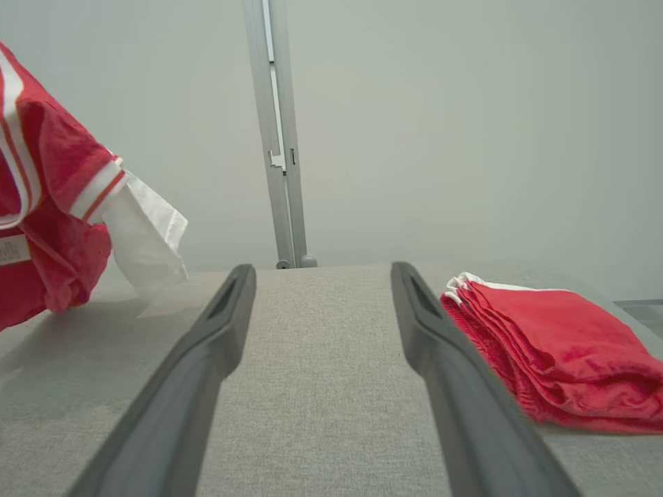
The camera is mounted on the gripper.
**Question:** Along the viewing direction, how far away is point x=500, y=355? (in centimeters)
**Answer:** 28.4 centimeters

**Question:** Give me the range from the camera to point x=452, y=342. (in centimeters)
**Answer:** 7.6 centimeters

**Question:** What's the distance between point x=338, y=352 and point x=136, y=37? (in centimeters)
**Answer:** 72.4 centimeters

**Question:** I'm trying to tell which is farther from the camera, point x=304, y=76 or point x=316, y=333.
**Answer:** point x=304, y=76

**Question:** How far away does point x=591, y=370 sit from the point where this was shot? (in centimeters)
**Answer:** 25.6 centimeters

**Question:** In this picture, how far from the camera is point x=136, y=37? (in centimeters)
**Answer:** 63.7 centimeters

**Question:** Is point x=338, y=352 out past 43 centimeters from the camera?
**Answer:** nope

